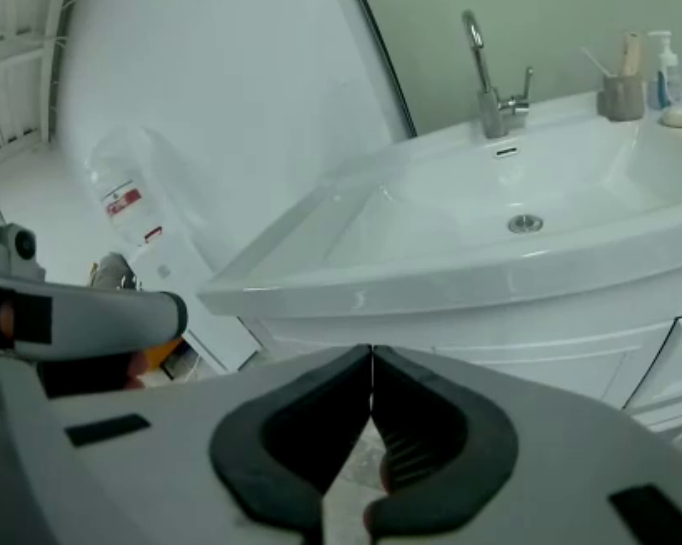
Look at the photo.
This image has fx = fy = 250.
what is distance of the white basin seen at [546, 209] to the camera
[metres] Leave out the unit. 0.385
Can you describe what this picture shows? A gripper with closed dark fingers is in front of a white sink with a chrome faucet, with a cup and a pump bottle at the right of the sink.
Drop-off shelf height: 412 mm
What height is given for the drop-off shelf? 412 mm
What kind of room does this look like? A bathroom
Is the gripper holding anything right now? No, nothing
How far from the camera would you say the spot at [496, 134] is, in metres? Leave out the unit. 0.427
